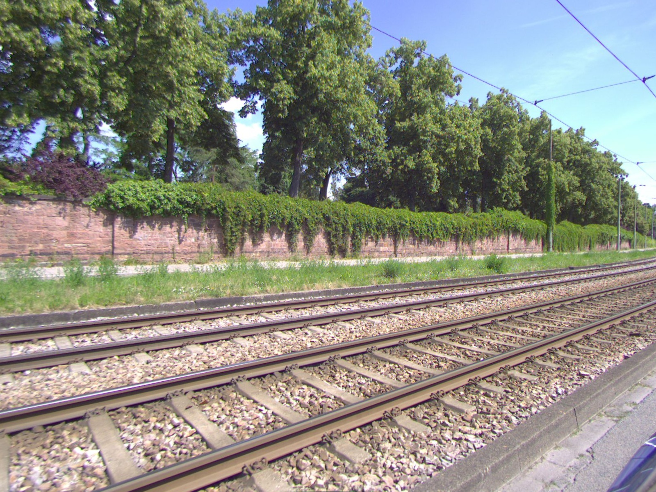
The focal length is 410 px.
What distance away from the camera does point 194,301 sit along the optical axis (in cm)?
780

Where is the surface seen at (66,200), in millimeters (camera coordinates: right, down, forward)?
(-8227, -1371, 12829)

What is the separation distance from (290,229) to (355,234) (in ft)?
14.1

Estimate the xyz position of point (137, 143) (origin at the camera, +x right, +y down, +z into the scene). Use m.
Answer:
(-8.21, -4.23, 17.52)

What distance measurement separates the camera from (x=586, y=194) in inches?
2038

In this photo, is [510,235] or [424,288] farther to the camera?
[510,235]

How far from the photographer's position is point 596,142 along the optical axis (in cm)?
5454

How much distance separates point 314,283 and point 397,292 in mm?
2153

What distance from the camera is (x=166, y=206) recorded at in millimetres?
14611

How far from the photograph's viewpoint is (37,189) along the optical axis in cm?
1241

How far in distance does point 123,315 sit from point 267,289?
3035 millimetres

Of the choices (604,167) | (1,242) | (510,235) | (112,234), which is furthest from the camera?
(604,167)

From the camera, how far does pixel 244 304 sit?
7601 millimetres

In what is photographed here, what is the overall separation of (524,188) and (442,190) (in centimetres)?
1815

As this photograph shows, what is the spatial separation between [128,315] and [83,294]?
1058 mm

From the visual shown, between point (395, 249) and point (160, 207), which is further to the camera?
point (395, 249)

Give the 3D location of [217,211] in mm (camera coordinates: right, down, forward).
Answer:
(-4335, -1310, 15921)

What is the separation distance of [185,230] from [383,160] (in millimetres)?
16709

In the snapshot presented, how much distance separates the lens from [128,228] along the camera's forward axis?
1397cm

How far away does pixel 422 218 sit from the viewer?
24.9 m

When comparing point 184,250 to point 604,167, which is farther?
point 604,167

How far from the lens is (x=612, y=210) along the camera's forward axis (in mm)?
62026

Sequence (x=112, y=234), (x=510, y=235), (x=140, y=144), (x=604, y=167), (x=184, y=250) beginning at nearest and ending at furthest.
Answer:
(x=112, y=234) → (x=184, y=250) → (x=140, y=144) → (x=510, y=235) → (x=604, y=167)
